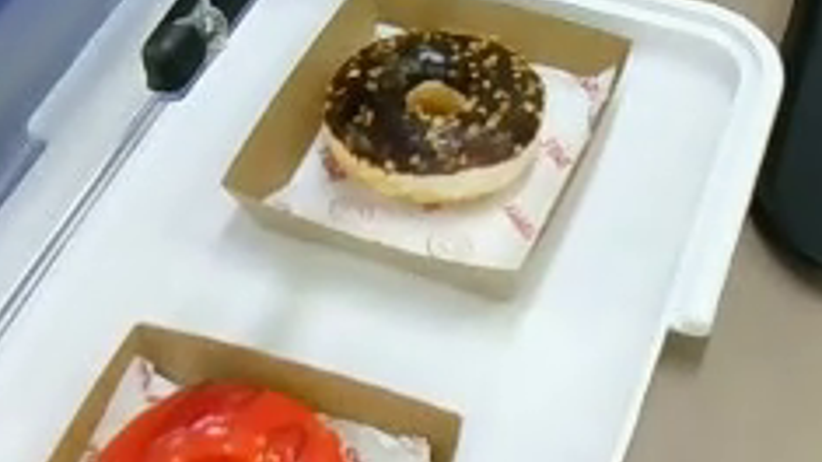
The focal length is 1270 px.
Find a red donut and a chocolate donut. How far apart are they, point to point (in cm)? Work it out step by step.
Red donut: pixel (218, 439), depth ≈ 41.4 cm
Chocolate donut: pixel (435, 117), depth ≈ 53.3 cm
Gap across the image ≈ 13.4 cm
Depth gap = 53.3 - 41.4 = 11.9 cm
Total distance = √(gap across the image² + depth gap²) = √(13.4² + 11.9²) = 17.9 cm
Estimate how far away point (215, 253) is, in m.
0.504
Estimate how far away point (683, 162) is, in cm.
54.1
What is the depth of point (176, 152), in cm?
53.9
